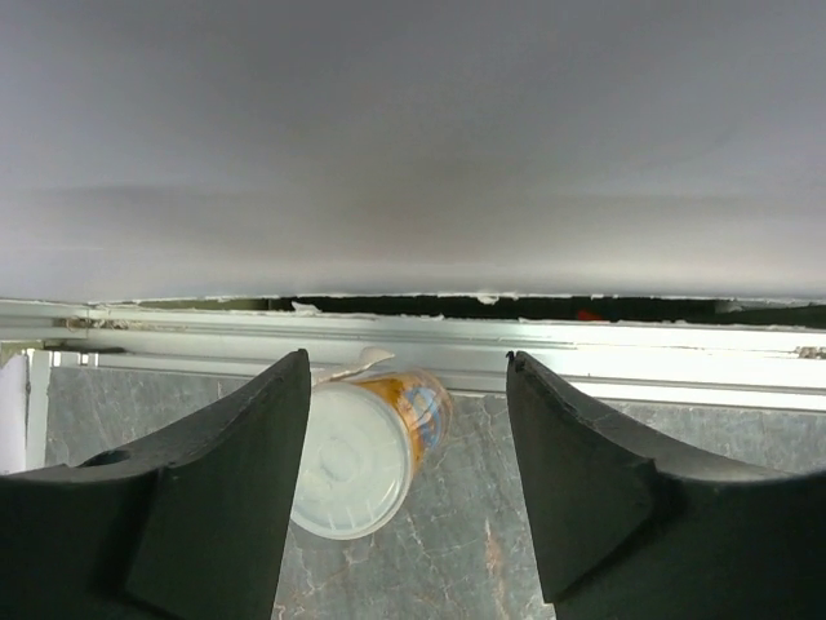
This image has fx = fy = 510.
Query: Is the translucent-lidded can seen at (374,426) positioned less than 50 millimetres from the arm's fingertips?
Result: no
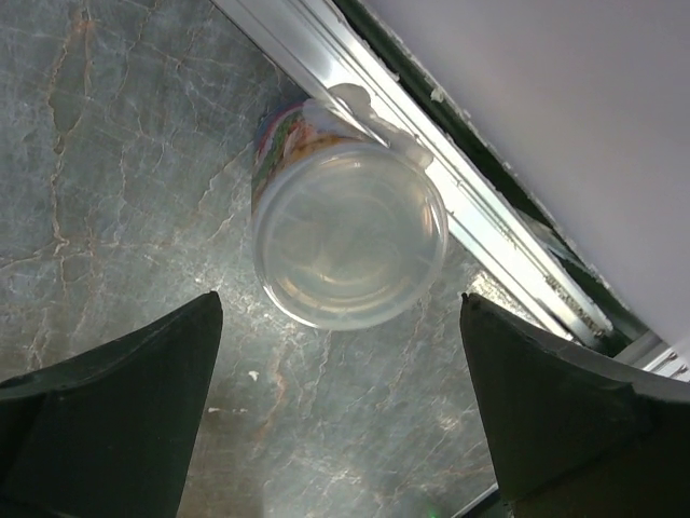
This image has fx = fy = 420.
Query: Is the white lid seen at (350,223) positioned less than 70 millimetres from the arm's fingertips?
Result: yes
